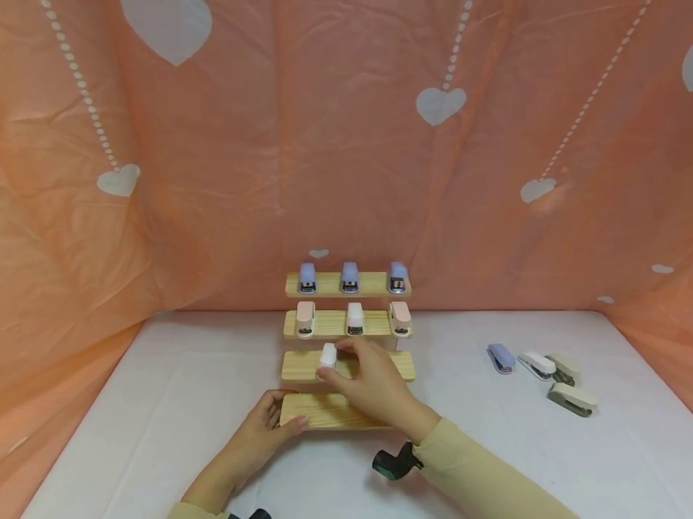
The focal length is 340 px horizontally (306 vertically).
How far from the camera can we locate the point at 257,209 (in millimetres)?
471

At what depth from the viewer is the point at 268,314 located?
73.7cm

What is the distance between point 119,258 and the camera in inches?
20.03

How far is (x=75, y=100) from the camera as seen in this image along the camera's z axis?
368 millimetres

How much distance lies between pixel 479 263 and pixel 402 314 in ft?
0.692

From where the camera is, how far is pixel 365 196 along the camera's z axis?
1.549 feet

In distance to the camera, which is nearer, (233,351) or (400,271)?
(400,271)

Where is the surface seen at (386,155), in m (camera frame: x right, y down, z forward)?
(0.050, -0.144, 0.425)

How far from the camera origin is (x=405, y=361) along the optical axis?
20.89 inches

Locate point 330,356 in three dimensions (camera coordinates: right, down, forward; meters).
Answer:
(-0.024, 0.157, 0.495)

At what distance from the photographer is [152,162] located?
44.7cm

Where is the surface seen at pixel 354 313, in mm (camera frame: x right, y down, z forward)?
(12, 90, 513)

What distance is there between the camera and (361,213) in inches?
19.60

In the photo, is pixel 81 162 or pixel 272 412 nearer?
pixel 81 162

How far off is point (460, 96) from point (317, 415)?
0.501 meters

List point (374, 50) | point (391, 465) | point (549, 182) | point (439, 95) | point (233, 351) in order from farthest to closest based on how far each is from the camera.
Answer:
point (233, 351), point (549, 182), point (391, 465), point (439, 95), point (374, 50)

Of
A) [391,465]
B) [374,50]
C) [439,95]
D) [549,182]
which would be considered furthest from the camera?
[549,182]

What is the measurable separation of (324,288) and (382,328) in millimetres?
114

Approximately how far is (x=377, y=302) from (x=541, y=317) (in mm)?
419

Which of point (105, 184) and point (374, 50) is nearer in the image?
point (374, 50)

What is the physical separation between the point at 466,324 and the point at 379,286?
0.884 feet

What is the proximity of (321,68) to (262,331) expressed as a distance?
53.8 cm

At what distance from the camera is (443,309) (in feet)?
2.335
